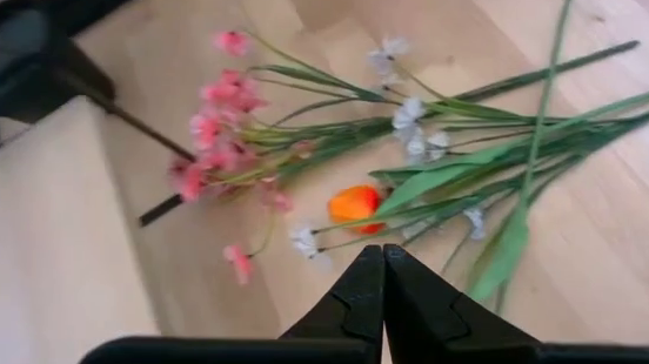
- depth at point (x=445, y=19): 35.4 centimetres
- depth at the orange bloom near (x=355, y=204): 28.2 centimetres
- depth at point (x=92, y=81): 40.4 centimetres
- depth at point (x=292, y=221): 32.2 centimetres
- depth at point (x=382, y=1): 38.1 centimetres
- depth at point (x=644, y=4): 30.8 centimetres
